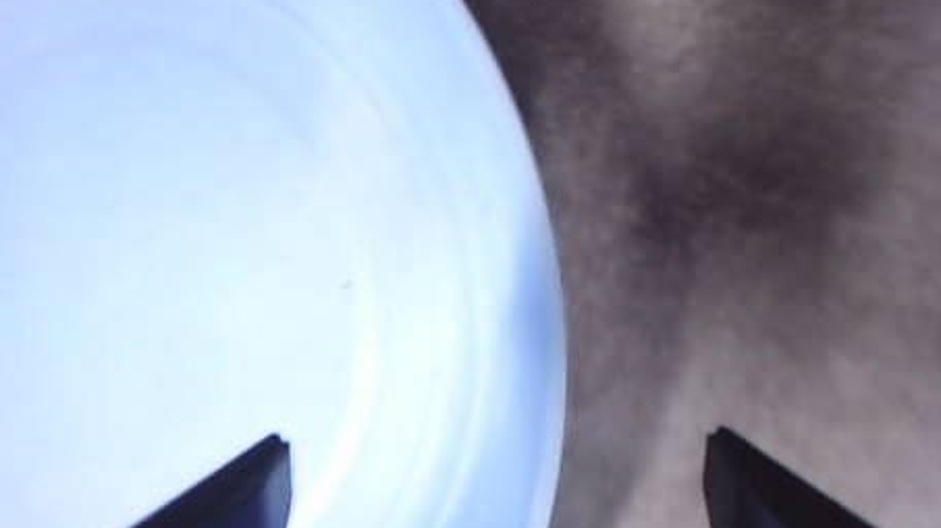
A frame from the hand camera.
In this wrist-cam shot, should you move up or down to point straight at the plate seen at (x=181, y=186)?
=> Up
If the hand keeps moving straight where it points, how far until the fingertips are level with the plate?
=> ~7.5 cm
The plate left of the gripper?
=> Yes
